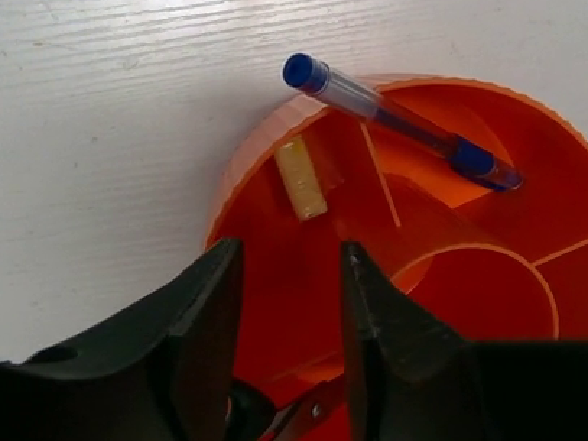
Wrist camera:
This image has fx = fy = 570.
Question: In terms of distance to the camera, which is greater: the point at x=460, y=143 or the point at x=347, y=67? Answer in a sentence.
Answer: Between the point at x=347, y=67 and the point at x=460, y=143, the one that lies farther from the camera is the point at x=347, y=67.

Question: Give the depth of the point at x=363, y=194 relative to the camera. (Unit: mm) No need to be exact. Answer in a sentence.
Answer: Looking through the camera, the point at x=363, y=194 is about 196 millimetres away.

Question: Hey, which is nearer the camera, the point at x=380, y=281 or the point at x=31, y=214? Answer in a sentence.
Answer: Between the point at x=380, y=281 and the point at x=31, y=214, the lens is nearest to the point at x=380, y=281.

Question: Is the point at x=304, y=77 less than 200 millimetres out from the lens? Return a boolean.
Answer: true

